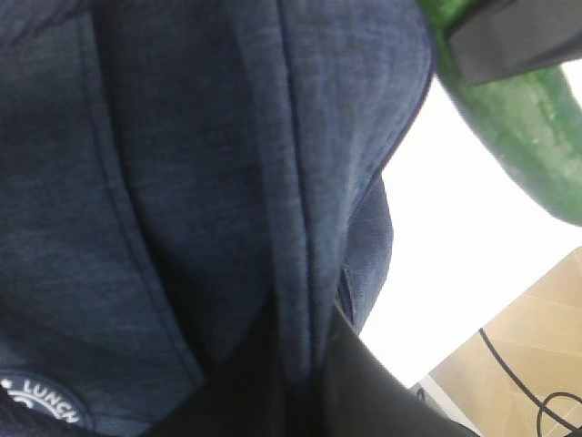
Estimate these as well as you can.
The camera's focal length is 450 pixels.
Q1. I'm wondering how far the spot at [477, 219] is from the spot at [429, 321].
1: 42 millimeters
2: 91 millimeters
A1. 2: 91 millimeters

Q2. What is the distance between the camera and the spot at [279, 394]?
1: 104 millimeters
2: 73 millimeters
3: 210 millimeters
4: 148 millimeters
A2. 2: 73 millimeters

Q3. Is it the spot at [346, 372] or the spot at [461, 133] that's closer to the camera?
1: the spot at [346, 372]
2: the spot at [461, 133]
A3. 1: the spot at [346, 372]

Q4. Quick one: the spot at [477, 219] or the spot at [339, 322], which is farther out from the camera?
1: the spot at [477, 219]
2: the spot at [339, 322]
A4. 1: the spot at [477, 219]

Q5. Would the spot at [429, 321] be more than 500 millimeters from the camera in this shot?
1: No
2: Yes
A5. 1: No

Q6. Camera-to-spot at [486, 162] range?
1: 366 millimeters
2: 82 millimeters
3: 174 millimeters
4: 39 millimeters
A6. 1: 366 millimeters

